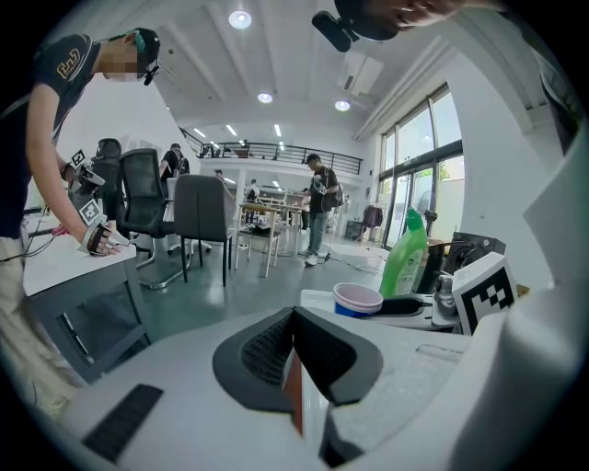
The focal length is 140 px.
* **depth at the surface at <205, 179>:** 0.71 m
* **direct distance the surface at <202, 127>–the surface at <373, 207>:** 8.29 m
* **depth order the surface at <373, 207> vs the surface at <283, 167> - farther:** the surface at <283, 167>
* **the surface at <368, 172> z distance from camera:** 4.72 m
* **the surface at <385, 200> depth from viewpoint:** 4.12 m
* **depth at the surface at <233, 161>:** 5.18 m
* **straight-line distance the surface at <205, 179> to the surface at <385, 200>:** 5.04 m
